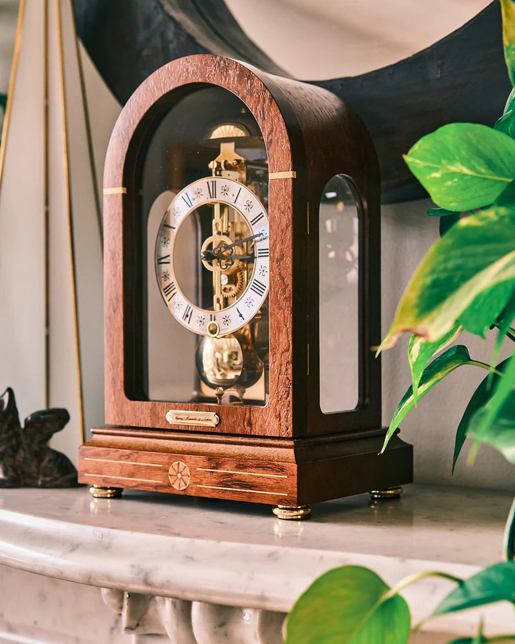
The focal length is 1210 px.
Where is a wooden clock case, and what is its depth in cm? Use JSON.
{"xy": [291, 412], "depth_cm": 79.2}
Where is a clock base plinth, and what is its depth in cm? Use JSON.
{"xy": [245, 465], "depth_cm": 79.6}
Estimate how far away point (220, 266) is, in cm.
85.0
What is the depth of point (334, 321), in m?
0.835
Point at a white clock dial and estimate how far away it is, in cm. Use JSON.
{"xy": [214, 256], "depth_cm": 85.2}
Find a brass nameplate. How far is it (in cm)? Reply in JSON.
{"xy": [192, 418], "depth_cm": 83.6}
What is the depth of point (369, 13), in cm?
93.1
